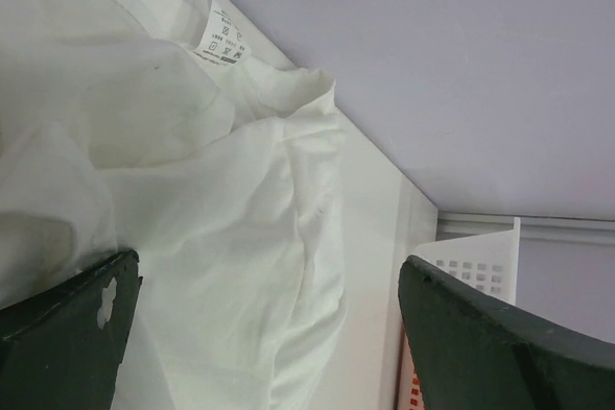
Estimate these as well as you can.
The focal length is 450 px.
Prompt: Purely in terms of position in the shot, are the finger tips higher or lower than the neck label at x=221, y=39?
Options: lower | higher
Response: lower

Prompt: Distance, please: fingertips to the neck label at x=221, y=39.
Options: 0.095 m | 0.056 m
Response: 0.095 m

